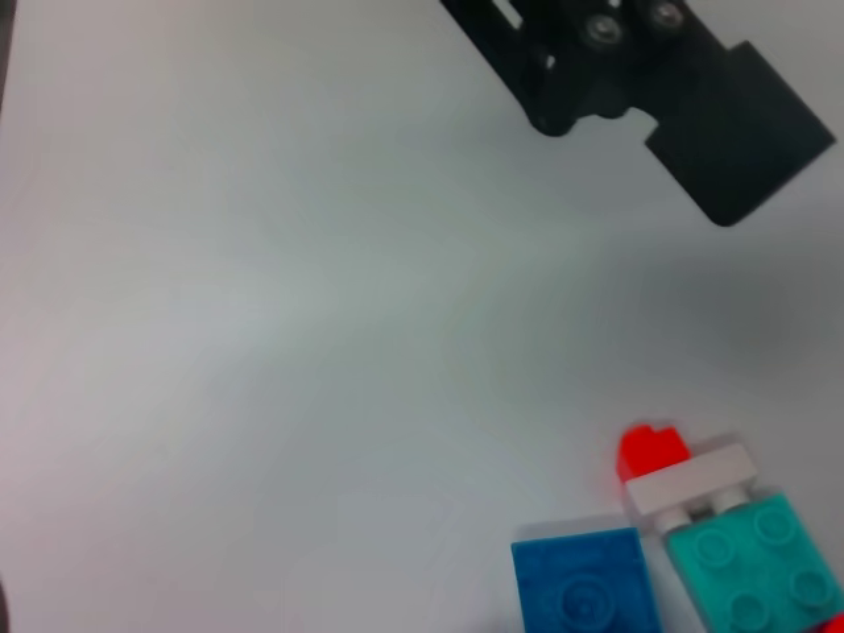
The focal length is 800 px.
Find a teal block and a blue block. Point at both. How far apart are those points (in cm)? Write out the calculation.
Teal block: pixel (754, 572), depth ≈ 19.1 cm
Blue block: pixel (584, 583), depth ≈ 19.4 cm
Offset across the image ≈ 4.0 cm
Depth offset = 19.4 − 19.1 = 0.3 cm
Straight-line distance = √(offset across the image² + depth offset²) = √(4.0² + 0.3²) = 4.0 cm
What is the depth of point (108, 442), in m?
0.25
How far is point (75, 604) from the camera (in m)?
0.22
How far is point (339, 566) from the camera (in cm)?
21.6
